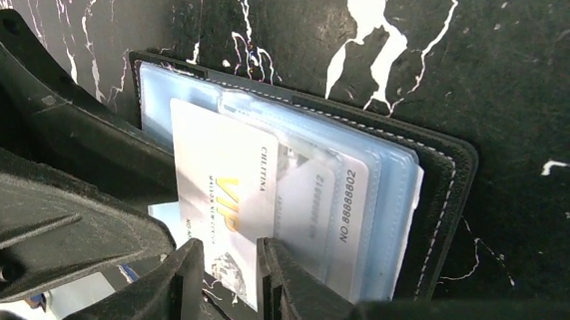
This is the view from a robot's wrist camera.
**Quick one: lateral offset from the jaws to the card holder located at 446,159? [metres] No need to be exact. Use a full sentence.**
With respect to the gripper tips, the lateral displacement of the card holder located at 446,159 is 0.06 m right.

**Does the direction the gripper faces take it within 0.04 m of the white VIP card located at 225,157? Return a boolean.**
True

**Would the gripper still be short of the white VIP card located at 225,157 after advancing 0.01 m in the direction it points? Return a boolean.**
True

